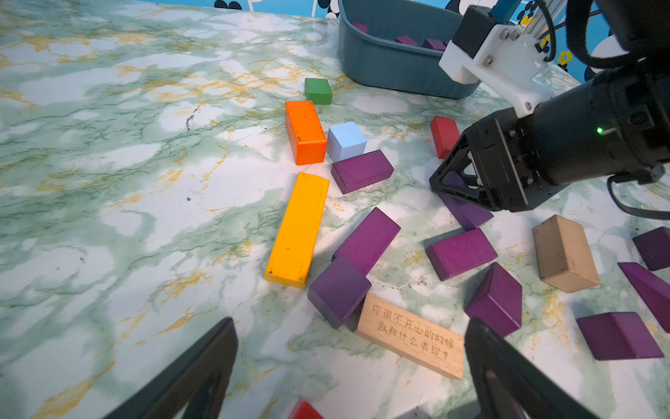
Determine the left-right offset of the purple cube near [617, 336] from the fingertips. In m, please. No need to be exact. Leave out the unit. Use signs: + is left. -0.21
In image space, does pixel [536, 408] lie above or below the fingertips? Below.
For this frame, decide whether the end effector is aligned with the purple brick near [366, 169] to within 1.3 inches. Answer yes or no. Yes.
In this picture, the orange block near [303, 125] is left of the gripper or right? left
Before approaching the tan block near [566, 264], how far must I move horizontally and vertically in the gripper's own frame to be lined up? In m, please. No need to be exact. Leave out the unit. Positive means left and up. (-0.19, -0.06)
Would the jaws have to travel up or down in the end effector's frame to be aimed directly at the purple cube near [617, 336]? down
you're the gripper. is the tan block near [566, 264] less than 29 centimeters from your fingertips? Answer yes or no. Yes.
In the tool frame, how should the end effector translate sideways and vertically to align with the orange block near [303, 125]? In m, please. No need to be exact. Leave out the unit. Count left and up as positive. (0.04, 0.04)
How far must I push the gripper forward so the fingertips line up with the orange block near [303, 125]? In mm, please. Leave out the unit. 174
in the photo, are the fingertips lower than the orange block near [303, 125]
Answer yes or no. Yes.
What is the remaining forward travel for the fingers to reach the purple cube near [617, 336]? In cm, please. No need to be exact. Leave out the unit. 5
